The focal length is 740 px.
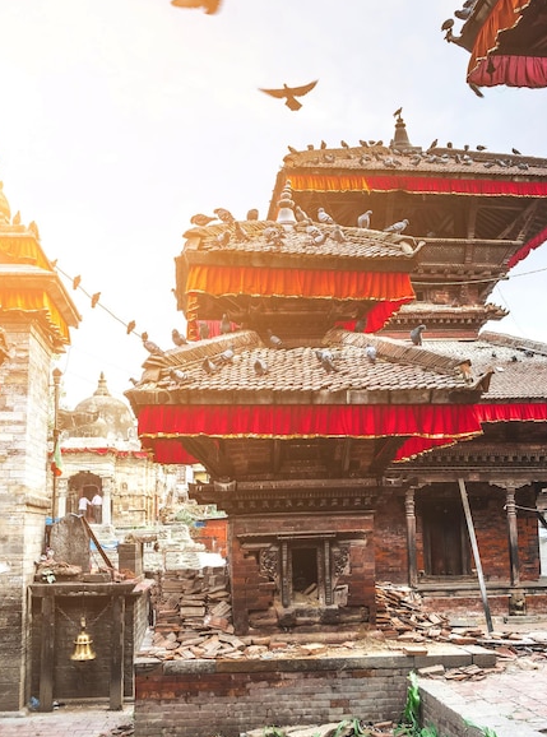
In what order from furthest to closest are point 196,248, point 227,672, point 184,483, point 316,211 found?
point 184,483 > point 316,211 > point 196,248 > point 227,672

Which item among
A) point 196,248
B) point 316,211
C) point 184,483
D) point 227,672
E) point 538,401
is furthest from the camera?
point 184,483

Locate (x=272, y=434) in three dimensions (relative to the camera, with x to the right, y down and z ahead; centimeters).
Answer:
(-1, 80, 900)

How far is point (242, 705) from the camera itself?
8.99m

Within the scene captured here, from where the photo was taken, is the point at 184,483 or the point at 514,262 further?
the point at 184,483

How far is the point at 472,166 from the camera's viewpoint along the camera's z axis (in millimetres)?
18873

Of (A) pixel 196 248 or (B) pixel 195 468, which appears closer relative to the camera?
(A) pixel 196 248

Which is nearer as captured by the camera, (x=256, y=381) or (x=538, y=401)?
(x=256, y=381)

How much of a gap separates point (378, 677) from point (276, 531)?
223 cm

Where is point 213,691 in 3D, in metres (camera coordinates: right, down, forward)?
(-0.73, 3.94, 9.01)

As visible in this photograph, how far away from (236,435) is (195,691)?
3.16m

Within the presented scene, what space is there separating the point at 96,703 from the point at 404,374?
9.11 meters

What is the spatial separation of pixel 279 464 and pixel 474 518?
380 inches

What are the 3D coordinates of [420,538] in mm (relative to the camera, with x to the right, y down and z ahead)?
(3599, 4175, 18032)

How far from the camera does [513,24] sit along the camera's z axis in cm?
385

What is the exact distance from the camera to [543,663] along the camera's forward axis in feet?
31.8

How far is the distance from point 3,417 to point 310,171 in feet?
29.5

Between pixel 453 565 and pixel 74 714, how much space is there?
30.8ft

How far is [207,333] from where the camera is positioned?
1229 cm

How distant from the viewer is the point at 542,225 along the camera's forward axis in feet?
66.3

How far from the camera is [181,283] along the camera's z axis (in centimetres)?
1199

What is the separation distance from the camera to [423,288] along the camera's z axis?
63.1 feet

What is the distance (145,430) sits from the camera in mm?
8927
